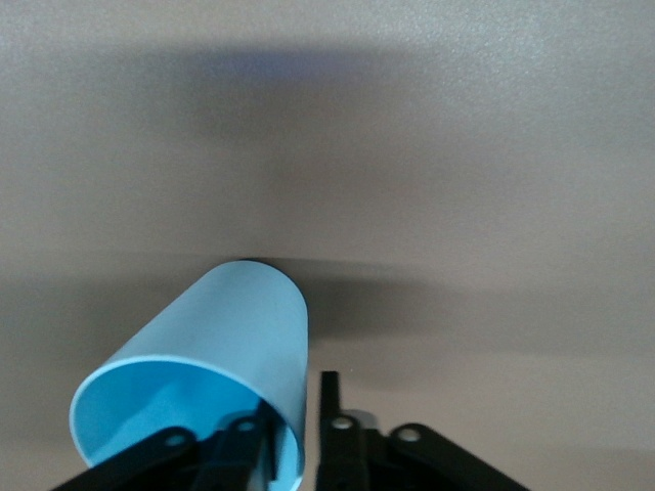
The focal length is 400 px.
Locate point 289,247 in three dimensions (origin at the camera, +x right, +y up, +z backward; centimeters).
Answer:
(-1.9, 0.0, -18.5)

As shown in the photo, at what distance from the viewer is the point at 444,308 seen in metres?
0.19

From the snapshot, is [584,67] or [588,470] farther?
[588,470]

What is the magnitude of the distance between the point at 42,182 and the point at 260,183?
104 mm

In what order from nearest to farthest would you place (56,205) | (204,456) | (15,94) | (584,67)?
1. (204,456)
2. (584,67)
3. (15,94)
4. (56,205)

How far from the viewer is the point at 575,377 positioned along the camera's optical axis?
0.20m

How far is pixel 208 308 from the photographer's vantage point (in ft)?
0.47

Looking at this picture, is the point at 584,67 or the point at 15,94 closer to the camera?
the point at 584,67

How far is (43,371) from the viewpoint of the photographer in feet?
0.77

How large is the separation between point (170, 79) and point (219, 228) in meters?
0.07

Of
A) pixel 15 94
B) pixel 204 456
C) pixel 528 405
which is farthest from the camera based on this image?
pixel 528 405

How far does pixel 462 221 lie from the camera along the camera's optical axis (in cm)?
17.3

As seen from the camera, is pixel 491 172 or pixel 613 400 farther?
pixel 613 400

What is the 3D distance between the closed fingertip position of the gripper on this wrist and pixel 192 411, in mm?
55

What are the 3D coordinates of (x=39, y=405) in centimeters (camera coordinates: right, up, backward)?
(-18.3, -10.0, -24.7)

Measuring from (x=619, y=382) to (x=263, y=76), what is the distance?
0.742 ft

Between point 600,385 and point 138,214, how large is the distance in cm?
24.6

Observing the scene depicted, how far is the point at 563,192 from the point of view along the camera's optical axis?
0.536 feet

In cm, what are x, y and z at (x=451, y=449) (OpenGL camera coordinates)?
(3.2, -5.3, -10.3)

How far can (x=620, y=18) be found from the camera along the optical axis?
0.14m

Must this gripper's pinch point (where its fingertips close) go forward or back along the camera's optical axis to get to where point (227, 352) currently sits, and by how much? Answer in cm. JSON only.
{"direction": "back", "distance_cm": 4.2}

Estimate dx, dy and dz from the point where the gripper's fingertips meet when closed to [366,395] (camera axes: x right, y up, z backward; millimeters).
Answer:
(31, -23, -56)

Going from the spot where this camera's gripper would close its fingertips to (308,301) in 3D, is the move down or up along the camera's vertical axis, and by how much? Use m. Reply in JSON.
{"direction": "up", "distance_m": 0.033}

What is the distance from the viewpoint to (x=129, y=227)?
188mm

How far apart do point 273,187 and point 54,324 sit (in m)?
0.15

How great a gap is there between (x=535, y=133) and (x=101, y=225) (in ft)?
0.65

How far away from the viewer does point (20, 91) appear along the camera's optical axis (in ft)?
0.54
